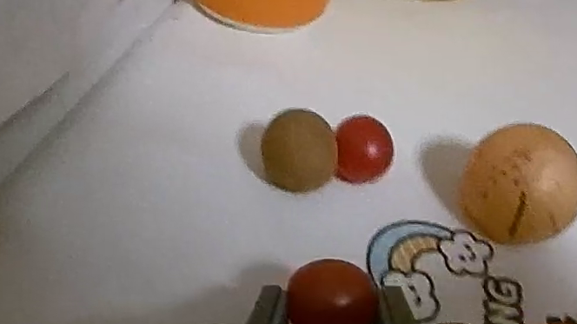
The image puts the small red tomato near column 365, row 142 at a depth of 9 inches.
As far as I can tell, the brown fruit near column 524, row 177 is 9 inches from the camera.
